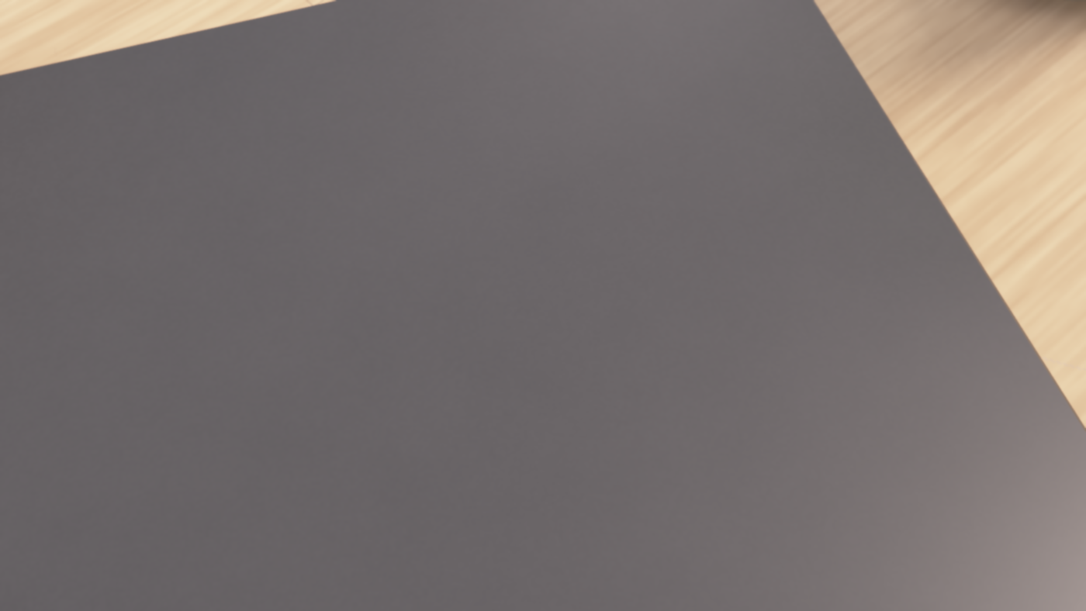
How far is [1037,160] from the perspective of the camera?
24.6 cm

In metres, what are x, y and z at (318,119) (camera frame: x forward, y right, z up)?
(0.214, -0.036, 0.030)

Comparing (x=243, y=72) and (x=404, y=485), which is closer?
(x=404, y=485)

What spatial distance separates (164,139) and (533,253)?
0.211ft

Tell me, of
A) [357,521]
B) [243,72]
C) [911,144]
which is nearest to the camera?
[357,521]

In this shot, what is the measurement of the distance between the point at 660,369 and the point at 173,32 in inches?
5.82

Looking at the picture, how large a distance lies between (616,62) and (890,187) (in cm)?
5.0

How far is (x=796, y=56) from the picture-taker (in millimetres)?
218

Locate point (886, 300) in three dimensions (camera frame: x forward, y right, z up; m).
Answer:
(0.188, 0.048, 0.001)

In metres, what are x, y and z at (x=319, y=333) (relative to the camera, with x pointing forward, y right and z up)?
(0.188, -0.032, -0.004)

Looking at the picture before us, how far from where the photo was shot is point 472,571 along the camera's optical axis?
0.166 m

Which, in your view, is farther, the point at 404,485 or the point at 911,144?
the point at 911,144

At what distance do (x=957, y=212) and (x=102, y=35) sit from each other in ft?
0.574

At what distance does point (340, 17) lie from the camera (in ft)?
0.748

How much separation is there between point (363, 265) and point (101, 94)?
0.059 metres

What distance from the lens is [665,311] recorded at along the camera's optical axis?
0.188 metres

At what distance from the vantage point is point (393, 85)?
0.217m

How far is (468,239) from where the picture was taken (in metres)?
0.197

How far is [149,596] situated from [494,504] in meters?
0.044

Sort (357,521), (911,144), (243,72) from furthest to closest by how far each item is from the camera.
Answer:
(911,144) → (243,72) → (357,521)

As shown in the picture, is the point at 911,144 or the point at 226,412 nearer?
the point at 226,412

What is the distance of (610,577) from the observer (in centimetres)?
16.4

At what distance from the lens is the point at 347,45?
0.734 ft
